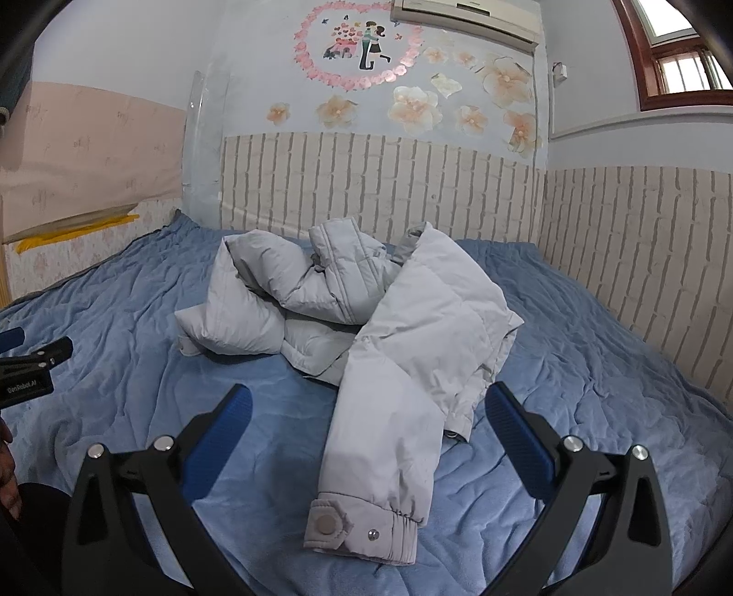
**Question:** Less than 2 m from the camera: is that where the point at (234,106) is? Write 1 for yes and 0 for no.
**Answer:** 1

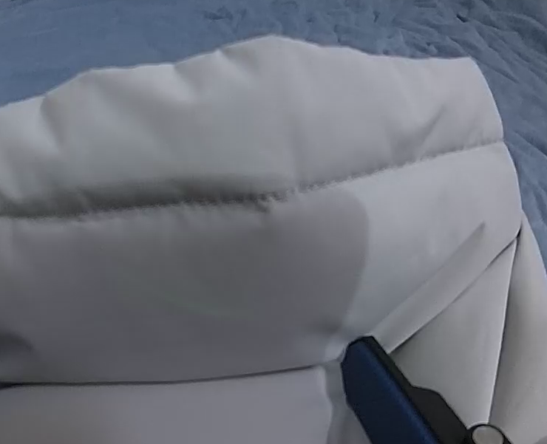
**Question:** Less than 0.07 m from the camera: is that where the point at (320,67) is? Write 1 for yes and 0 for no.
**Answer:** 0

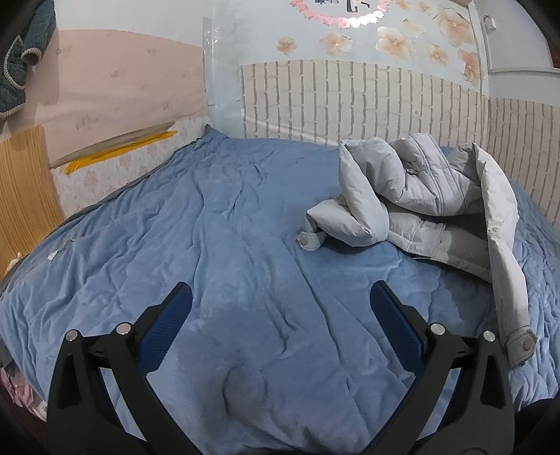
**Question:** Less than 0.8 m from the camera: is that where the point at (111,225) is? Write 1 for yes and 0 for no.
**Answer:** 1

